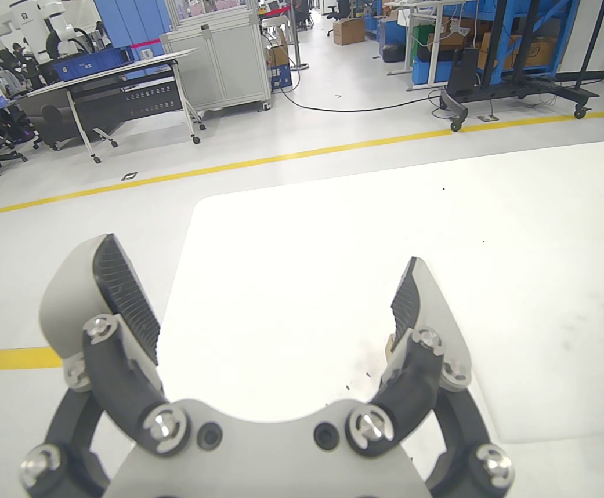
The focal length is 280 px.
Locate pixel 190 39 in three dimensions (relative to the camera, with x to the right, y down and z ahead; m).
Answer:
(-1.086, -2.059, 2.512)

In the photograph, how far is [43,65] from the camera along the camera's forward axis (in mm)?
2361

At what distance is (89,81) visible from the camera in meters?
2.08

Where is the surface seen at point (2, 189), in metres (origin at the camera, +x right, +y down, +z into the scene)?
(-3.035, -0.606, 2.377)

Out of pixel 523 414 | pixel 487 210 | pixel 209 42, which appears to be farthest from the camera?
pixel 209 42

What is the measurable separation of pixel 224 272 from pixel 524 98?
9.890 ft

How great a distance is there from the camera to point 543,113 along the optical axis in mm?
2076

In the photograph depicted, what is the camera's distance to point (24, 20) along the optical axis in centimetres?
224.0

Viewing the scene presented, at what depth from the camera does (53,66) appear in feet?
6.35

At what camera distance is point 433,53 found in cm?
256.2

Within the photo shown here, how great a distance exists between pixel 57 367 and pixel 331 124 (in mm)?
2564

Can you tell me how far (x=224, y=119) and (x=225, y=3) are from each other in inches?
43.29

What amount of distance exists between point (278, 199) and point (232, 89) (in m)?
3.05

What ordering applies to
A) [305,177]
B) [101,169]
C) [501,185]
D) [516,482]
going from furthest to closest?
1. [101,169]
2. [305,177]
3. [501,185]
4. [516,482]

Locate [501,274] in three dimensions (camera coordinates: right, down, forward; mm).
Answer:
(226, 29, 329)

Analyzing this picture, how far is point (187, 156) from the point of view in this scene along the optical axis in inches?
92.91

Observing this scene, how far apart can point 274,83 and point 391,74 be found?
4.847 feet

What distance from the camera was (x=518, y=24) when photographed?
7.083 feet

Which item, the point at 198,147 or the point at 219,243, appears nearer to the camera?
the point at 219,243

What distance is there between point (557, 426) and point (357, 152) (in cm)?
202.4

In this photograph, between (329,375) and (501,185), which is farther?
(501,185)

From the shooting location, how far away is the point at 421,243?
0.37m

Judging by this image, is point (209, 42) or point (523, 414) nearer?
point (523, 414)
